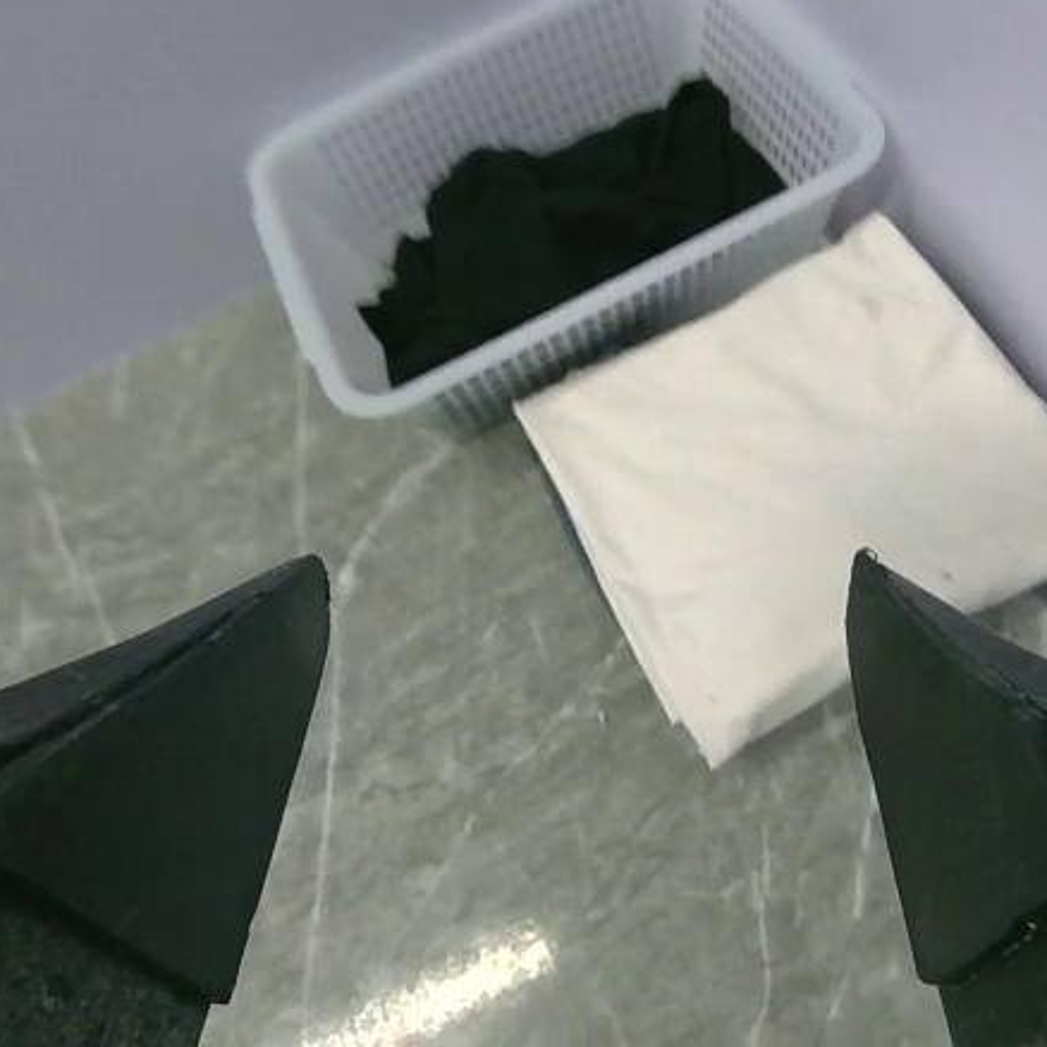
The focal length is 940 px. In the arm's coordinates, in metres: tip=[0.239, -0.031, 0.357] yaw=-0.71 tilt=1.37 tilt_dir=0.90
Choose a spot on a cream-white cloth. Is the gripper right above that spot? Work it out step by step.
Cream-white cloth: at (833, 414)
Going straight down, the gripper lands at: (762, 846)
Error right in the picture ≈ 0.055 m
Error up in the picture ≈ 0.209 m
Picture right, in the arm's axes = (cos(yaw), sin(yaw)) = (cos(-0.71), sin(-0.71)) = (0.758, -0.652)
Picture up, in the arm's axes = (-sin(yaw), cos(yaw)) = (0.652, 0.758)
Move = error right × picture right + error up × picture up = 0.055 × (0.758, -0.652) + 0.209 × (0.652, 0.758) = (0.178, 0.123) m
New position = tip + move = (0.239, -0.031) + (0.178, 0.123) = (0.417, 0.092) m
Distance to move = √(0.178² + 0.123²) = 0.216 m
Lined up (within 0.02 m)? 0.216 ≥ 0.02, so no
